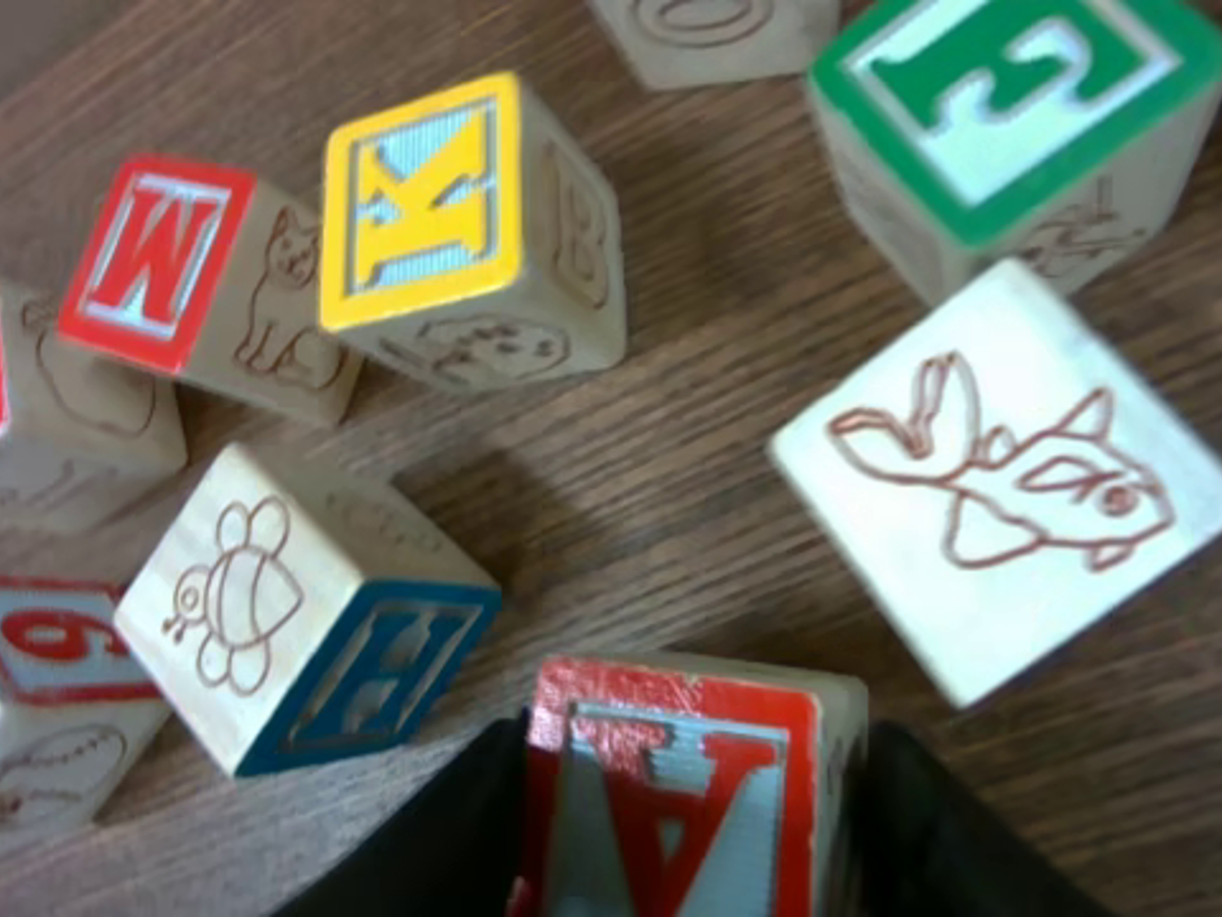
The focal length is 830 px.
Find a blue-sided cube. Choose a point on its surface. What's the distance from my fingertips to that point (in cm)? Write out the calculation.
Where the fingertips would meet: at (695, 759), depth ≈ 9.5 cm
Blue-sided cube: at (306, 612), depth ≈ 9.6 cm
Forward = object depth - fingertip depth = 9.6 - 9.5 = 0.1 cm
Right of the fingertips ≈ -4.5 cm
Down from the fingertips ≈ -1.7 cm
Straight-line distance = √(forward² + right² + down²) = √(0.1² + (-4.5)² + (-1.7)²) = 4.8 cm
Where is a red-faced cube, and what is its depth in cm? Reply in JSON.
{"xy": [29, 711], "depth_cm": 11.5}
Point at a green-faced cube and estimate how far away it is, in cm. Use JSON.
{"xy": [1014, 113], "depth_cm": 8.1}
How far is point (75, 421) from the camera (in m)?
0.132
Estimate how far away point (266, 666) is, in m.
0.096
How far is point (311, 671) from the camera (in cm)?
9.6
